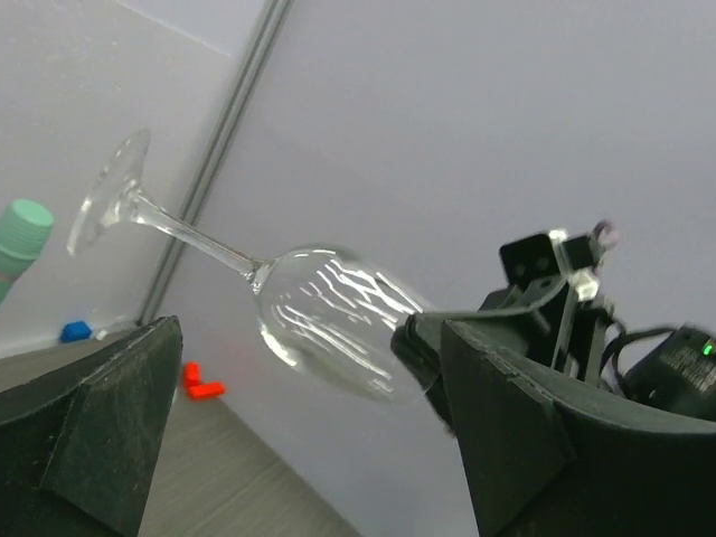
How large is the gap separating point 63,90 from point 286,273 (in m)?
0.576

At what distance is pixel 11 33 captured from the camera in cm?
52.7

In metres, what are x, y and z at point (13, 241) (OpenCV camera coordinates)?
(-0.295, -0.023, 0.389)

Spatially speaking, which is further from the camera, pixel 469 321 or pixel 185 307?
pixel 185 307

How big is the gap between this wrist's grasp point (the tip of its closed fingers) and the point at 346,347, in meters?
0.093

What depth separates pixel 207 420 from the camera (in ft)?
2.835

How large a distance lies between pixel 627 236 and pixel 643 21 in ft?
0.916

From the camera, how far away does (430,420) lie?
2.628 feet

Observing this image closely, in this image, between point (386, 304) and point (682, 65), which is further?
point (682, 65)

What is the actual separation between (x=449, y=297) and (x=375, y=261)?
0.135m

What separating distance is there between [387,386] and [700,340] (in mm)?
200

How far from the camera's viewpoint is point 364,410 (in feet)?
2.769

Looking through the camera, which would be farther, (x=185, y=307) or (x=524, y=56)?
(x=185, y=307)

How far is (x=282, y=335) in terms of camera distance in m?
0.239

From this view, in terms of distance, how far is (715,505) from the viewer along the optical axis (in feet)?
0.179

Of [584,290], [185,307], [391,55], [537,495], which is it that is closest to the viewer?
[537,495]

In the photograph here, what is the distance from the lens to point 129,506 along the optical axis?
0.345 feet

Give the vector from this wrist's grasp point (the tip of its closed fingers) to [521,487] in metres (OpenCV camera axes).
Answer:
(0.047, 0.022, -0.055)

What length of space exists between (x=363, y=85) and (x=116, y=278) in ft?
1.906

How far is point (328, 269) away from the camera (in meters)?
0.240

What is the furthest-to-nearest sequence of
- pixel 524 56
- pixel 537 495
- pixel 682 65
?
pixel 524 56 > pixel 682 65 > pixel 537 495

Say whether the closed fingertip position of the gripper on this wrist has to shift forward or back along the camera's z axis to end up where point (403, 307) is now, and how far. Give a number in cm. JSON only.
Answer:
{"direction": "forward", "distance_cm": 9.7}

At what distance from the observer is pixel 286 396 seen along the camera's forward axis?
2.958 feet

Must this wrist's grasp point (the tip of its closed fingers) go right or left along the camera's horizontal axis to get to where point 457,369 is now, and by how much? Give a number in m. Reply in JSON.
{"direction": "right", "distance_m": 0.043}

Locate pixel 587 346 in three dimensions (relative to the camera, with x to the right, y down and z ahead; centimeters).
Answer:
(12.7, 4.3, 27.9)

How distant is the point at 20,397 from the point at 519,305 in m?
0.261

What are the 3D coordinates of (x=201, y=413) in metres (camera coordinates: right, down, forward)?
(-0.290, 0.269, 0.872)
